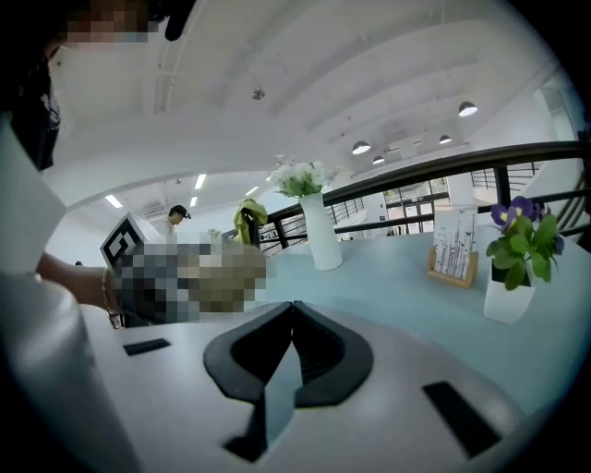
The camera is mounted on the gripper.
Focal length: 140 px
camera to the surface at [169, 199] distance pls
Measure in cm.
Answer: Approximately 343.5cm.
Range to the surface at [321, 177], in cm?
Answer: I'd estimate 34.1cm.
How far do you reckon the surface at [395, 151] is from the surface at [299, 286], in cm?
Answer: It comes to 615.6cm.
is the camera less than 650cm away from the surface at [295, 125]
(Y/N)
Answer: Y
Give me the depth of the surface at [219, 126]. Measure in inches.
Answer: Close to 86.1in.
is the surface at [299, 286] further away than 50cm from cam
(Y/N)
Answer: N
